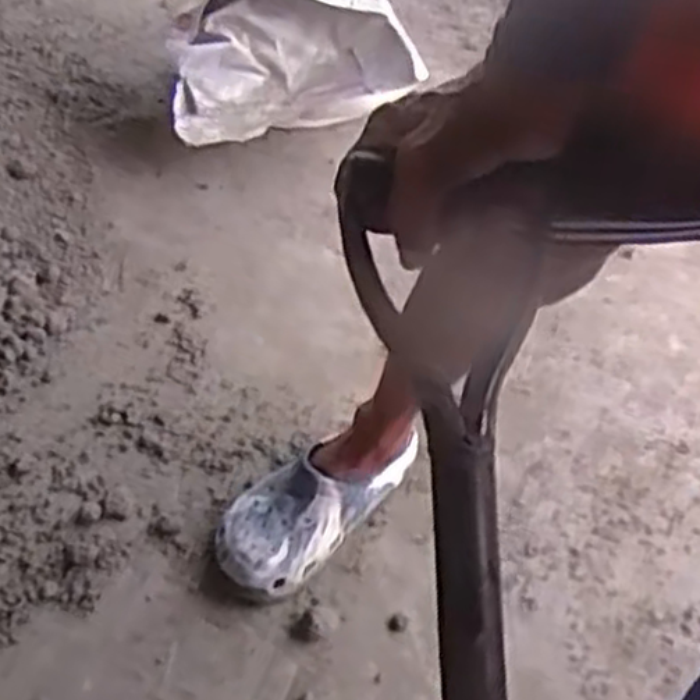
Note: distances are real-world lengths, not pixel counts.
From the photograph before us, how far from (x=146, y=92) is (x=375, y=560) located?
3.377ft

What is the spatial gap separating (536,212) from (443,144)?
0.07 m

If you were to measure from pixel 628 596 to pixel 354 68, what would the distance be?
0.87 m

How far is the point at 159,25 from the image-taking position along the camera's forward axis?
1909 millimetres

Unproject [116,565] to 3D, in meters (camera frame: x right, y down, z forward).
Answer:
(-0.242, 0.221, 1.001)

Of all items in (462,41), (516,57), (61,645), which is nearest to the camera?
(516,57)

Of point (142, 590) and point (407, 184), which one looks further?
point (142, 590)

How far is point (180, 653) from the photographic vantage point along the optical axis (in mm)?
942

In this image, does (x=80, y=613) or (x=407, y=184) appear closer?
(x=407, y=184)

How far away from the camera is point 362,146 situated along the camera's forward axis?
54.6 centimetres

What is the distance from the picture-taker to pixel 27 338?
47.86 inches

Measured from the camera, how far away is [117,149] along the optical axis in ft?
5.08

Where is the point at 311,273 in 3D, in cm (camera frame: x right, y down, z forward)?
(-5.7, -10.7, 136.3)

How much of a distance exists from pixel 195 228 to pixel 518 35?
96.8 cm

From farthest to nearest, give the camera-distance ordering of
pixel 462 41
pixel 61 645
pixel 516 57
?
pixel 462 41
pixel 61 645
pixel 516 57

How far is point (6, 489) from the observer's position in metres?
1.05

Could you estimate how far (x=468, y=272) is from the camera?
1.796ft

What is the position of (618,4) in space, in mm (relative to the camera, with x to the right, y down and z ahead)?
(134, -175, 511)

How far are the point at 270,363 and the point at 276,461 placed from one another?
15.3cm

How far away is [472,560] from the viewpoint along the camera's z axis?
1.722 ft

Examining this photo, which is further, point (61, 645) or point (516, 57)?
point (61, 645)

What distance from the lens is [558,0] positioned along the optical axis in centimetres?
50.3

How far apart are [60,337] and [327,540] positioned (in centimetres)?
46.6
